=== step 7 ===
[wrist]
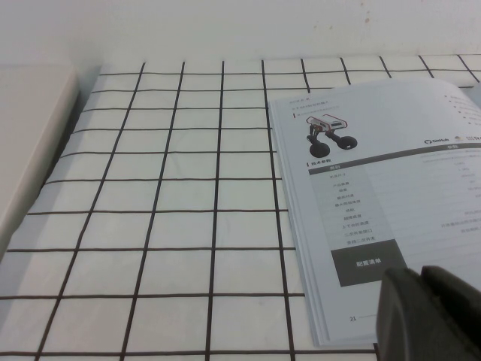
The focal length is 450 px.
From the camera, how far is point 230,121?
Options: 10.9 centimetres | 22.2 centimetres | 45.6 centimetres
45.6 centimetres
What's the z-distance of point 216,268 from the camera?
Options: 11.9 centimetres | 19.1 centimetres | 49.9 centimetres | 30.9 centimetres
30.9 centimetres
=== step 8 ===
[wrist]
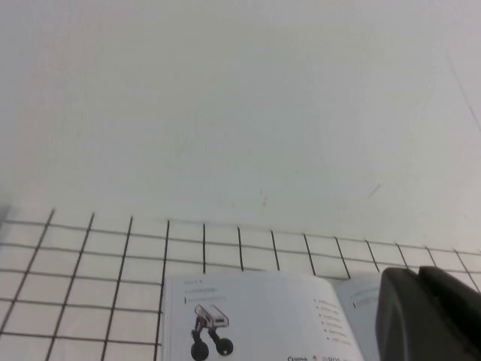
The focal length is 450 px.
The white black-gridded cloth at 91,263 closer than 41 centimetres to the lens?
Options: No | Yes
No
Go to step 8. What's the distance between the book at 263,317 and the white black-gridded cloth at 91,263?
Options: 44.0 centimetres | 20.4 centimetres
20.4 centimetres
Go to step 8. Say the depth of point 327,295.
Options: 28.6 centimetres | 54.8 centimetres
54.8 centimetres
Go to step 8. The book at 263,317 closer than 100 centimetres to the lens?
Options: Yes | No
Yes
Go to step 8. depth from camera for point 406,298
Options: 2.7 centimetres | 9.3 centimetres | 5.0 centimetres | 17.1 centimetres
9.3 centimetres
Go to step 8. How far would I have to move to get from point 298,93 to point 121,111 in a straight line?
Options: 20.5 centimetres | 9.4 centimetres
20.5 centimetres
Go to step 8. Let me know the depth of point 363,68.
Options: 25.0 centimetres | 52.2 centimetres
52.2 centimetres
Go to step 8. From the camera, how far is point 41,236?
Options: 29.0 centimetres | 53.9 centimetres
53.9 centimetres
